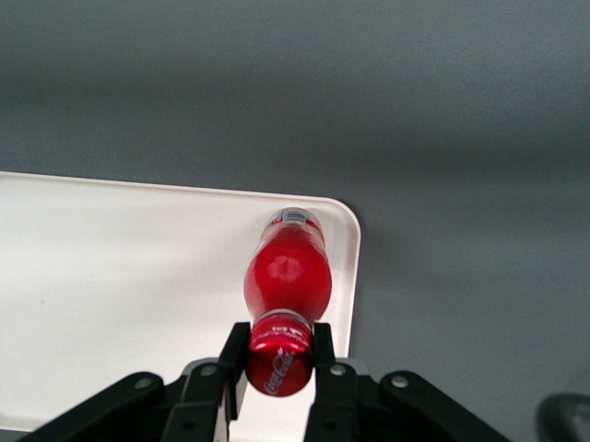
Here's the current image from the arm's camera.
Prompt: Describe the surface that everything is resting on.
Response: A plain dark grey surface.

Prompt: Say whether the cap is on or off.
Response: The cap is on.

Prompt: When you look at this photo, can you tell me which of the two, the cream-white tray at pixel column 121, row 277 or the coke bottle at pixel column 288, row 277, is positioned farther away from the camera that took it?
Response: The cream-white tray

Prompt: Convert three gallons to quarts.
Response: 12 quarts

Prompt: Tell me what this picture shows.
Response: A red Coca-Cola bottle lies on a white tray, with its cap between two black gripper fingers.

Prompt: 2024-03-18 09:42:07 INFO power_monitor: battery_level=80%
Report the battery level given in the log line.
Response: The battery level is 80%.

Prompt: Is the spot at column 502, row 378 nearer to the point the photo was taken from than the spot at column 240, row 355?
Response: No

